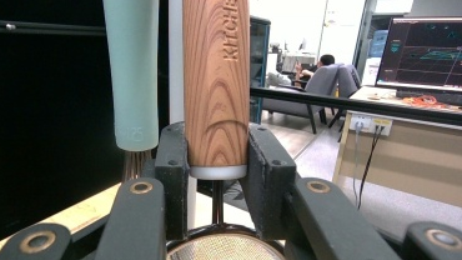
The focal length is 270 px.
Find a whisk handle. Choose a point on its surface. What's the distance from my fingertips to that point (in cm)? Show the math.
Where the fingertips would meet: at (219, 153), depth ≈ 11.2 cm
Whisk handle: at (130, 63), depth ≈ 11.6 cm
Forward = object depth - fingertip depth = 11.6 - 11.2 = 0.4 cm
Right of the fingertips ≈ -3.8 cm
Down from the fingertips ≈ -3.8 cm
Distance = √(forward² + right² + down²) = √(0.4² + (-3.8)² + (-3.8)²) = 5.4 cm
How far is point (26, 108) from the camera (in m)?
1.07
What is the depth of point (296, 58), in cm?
430.4
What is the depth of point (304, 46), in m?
4.28
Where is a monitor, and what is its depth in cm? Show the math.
Pixel: (423, 54)
Edges: (418, 18), (418, 84)
Apparent size = 84 - 18 = 66 px
Real size ≈ 31.6 cm
Depth = focal length · real size / apparent size = 270 · 31.6 / 66 = 129.3 cm
